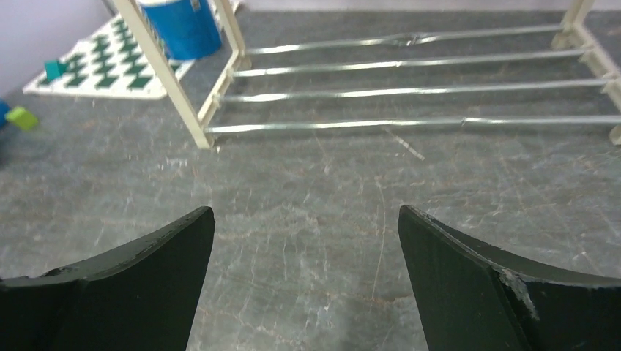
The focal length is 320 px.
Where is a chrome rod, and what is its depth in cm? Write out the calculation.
Pixel: (523, 56)
Opposite edges: (232, 73), (584, 52)
Span in the image = sqrt((584 - 232)^2 + (73 - 52)^2) = 353 px
Physical span ≈ 43.4 cm
Depth = focal length * physical span / span in the image = 320 * 43.4 / 353 = 39.3 cm
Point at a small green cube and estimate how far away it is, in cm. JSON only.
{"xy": [20, 117], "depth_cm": 48.7}
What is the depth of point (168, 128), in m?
0.438
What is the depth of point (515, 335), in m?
0.067
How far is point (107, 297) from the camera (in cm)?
7.0
